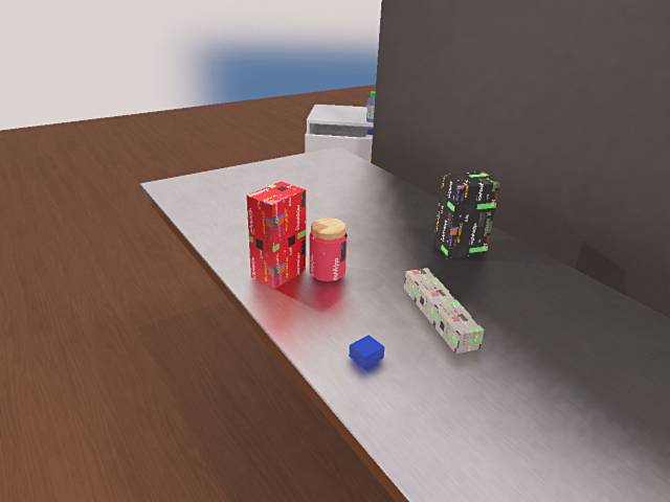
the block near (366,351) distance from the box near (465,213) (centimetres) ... 40.2
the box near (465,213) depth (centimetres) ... 107.2
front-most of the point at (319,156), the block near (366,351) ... block near (366,351)
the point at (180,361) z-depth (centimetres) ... 209.6
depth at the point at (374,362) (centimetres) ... 82.7
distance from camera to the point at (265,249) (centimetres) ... 97.0
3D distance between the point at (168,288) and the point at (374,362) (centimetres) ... 190.4
